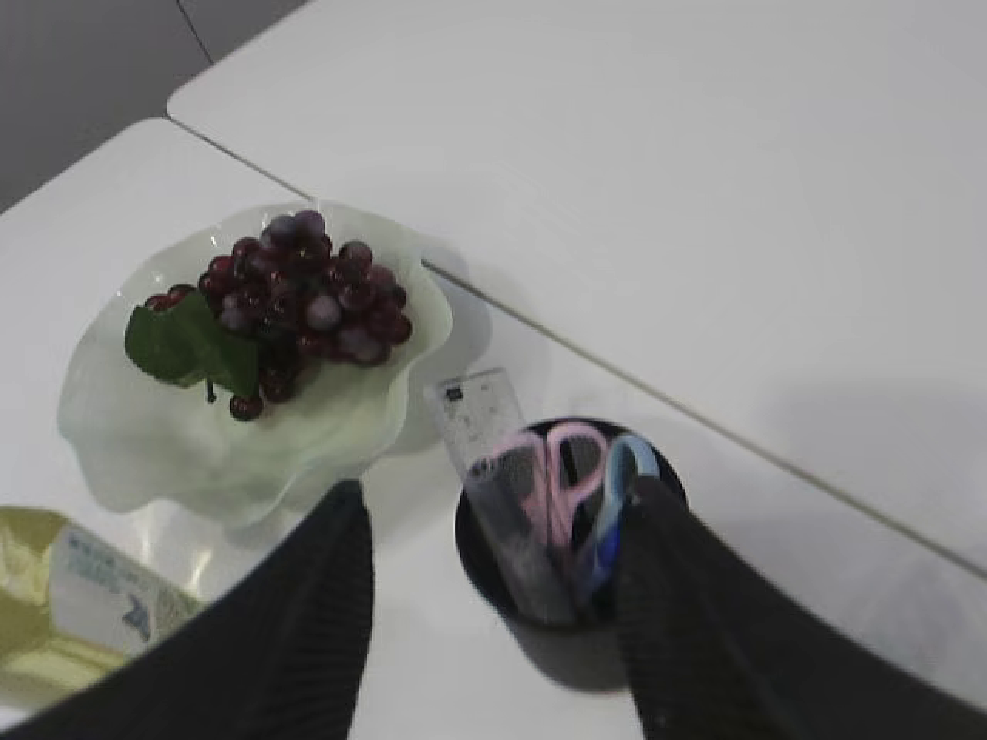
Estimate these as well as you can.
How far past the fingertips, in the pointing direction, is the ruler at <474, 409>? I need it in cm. Around 12.4 centimeters to go.
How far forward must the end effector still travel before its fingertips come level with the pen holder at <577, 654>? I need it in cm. The pen holder at <577, 654> is 9.8 centimeters ahead.
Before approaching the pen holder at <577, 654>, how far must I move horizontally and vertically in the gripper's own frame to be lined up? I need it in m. Go 0.032 meters to the right and 0.139 meters down.
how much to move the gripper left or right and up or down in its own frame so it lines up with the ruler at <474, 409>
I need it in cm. Aligning the claw with the ruler at <474, 409> in gripper coordinates takes 0.3 centimeters to the left and 5.4 centimeters down.
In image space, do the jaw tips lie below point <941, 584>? No.
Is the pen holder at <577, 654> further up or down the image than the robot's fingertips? The pen holder at <577, 654> is further down in the image.
